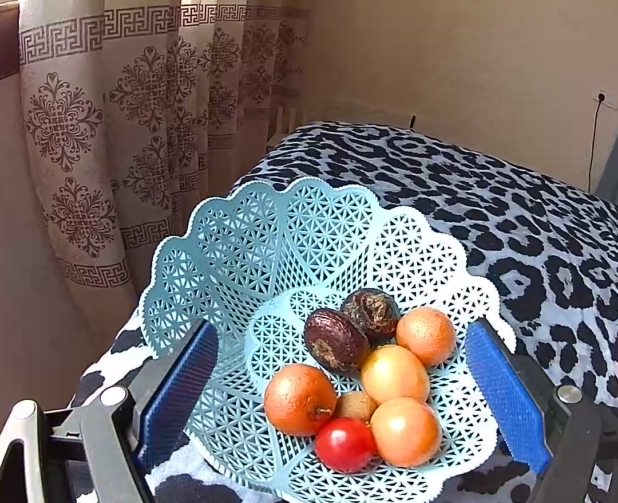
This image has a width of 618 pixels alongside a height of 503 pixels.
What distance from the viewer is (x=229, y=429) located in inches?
6.09

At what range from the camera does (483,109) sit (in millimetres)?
1430

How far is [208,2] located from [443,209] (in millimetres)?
726

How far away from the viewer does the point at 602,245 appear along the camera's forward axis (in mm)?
366

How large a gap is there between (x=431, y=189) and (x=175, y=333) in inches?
13.35

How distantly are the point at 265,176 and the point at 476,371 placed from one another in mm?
295

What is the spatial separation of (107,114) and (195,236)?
439mm

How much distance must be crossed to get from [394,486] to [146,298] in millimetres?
149

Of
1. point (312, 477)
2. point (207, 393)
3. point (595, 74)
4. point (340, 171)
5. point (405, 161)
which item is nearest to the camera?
point (312, 477)

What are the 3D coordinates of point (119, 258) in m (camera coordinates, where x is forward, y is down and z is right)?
(0.559, 0.017, -0.336)

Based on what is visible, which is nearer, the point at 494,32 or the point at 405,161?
the point at 405,161

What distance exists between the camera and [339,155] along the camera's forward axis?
42.3 cm

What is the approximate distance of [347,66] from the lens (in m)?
1.500

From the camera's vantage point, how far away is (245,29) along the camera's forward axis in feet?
3.093

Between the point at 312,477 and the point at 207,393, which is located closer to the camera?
the point at 312,477

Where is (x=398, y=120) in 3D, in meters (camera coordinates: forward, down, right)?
(1.590, -0.637, 0.430)

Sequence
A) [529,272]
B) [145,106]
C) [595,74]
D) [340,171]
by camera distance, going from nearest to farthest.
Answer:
[529,272] → [340,171] → [145,106] → [595,74]

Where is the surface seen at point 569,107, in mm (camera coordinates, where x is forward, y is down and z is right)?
(1274, -695, 1271)

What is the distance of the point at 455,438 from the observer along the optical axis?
163mm

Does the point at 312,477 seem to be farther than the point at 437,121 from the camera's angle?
No

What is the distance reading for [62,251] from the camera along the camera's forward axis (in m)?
0.527

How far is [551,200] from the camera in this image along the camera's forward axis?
43.7cm

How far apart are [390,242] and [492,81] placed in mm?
1547
